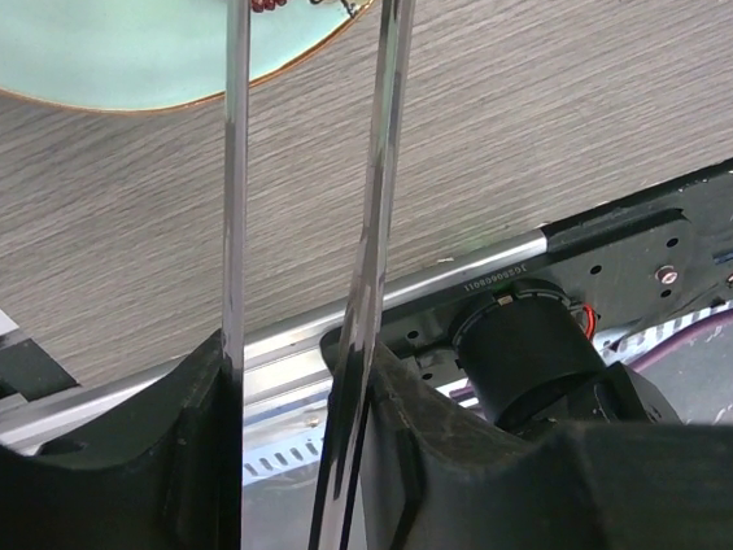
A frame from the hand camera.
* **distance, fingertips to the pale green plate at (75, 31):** 117 mm
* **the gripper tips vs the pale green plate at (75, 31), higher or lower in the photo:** lower
